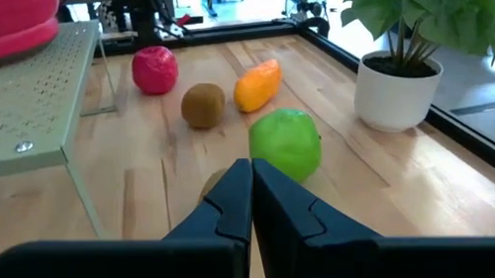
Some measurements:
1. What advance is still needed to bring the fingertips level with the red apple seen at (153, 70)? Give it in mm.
About 412 mm.
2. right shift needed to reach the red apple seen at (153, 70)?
No.
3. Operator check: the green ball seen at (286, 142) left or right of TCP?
Right.
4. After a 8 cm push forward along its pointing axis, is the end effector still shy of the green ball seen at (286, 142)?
Yes.
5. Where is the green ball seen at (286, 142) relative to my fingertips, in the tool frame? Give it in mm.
48 mm right, 73 mm down and 186 mm forward.
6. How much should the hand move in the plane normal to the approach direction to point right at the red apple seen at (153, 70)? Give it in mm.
125 mm left and 50 mm down.
